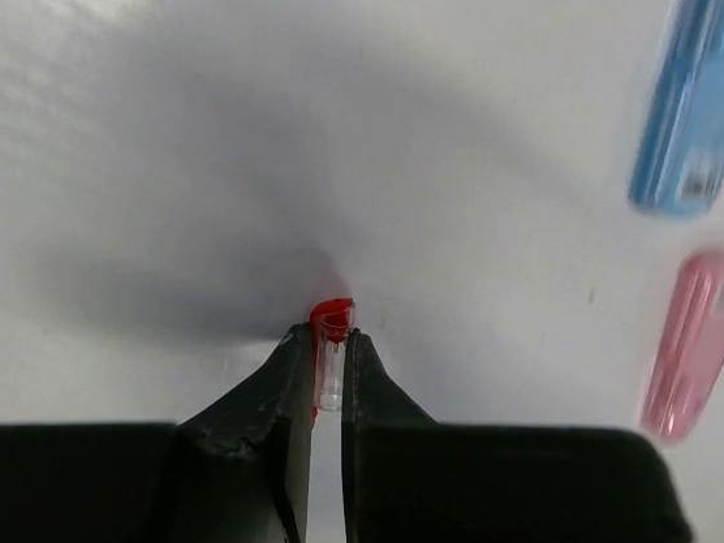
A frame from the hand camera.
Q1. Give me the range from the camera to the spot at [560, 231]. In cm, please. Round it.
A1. It's about 17 centimeters away.

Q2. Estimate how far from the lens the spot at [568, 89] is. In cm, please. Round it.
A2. Roughly 15 centimeters.

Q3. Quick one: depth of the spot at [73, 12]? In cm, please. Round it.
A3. It's 11 centimeters away.

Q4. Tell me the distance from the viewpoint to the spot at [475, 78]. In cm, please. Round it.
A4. 14 centimeters or so.

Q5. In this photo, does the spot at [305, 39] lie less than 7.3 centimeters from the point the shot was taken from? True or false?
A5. False

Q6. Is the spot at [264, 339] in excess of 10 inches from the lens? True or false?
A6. False

